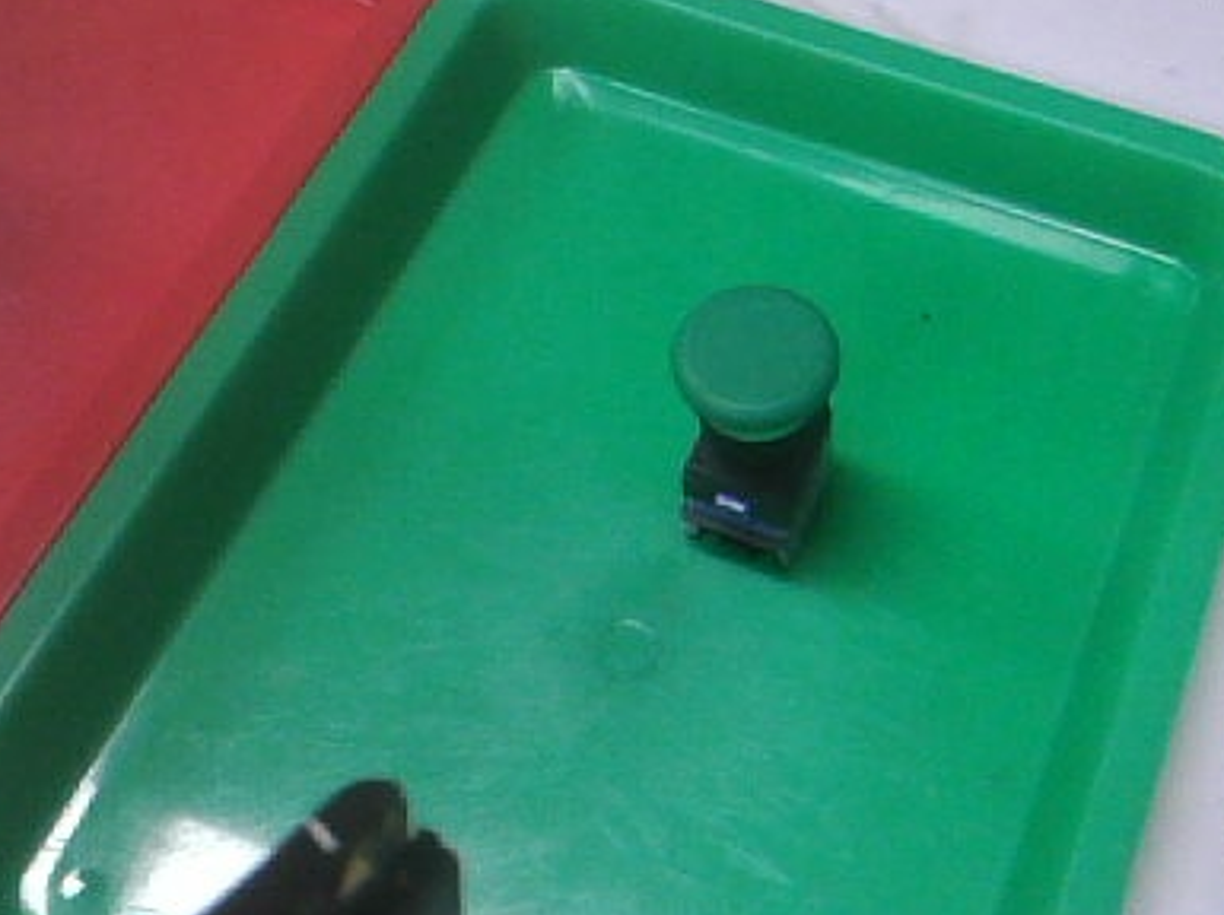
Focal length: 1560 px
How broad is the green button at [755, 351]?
36 millimetres
